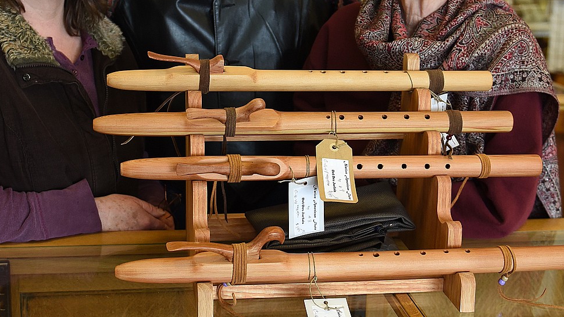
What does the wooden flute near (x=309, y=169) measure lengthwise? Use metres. I'd guess 0.6m.
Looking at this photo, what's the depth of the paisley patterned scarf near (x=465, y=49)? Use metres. 1.7m, roughly.
